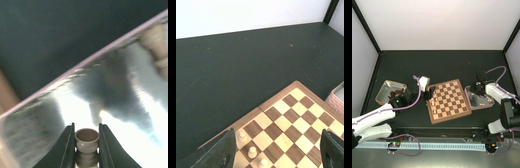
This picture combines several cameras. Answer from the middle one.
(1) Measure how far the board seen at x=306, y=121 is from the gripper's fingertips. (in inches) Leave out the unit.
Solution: 9.6
